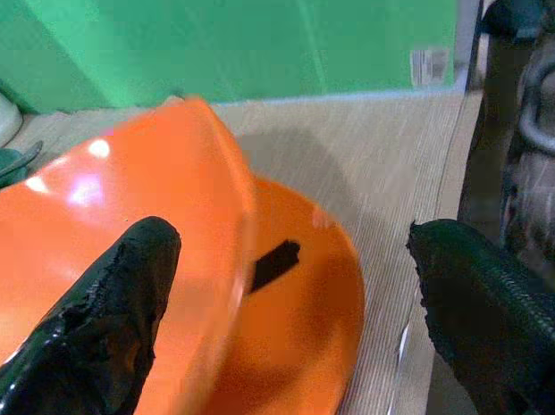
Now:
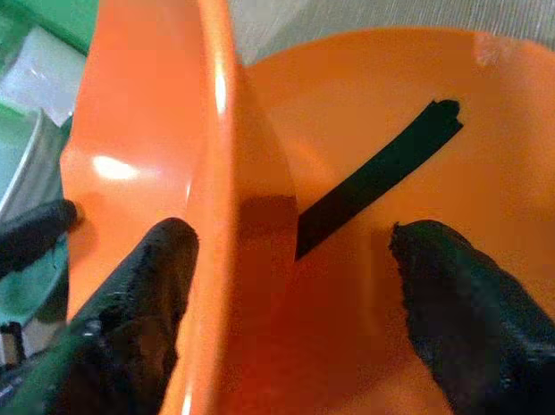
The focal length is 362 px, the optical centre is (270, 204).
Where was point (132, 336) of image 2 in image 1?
on the gripper
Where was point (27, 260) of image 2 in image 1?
out of view
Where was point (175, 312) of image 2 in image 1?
on the gripper
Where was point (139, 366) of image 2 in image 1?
on the gripper
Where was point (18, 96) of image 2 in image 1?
out of view
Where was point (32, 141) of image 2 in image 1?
out of view
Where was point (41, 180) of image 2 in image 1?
out of view
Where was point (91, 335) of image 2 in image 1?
on the gripper
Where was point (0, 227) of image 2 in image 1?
out of view
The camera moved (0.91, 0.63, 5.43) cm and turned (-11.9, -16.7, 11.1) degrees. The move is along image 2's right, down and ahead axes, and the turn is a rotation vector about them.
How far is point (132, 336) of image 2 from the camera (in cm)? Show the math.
Same point in image 1: it moves with the camera, so can't triangulate
Depth ≈ 6.2 cm
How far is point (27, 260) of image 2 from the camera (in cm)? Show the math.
Same point in image 1: out of view, so can't triangulate
Depth ≈ 20.1 cm
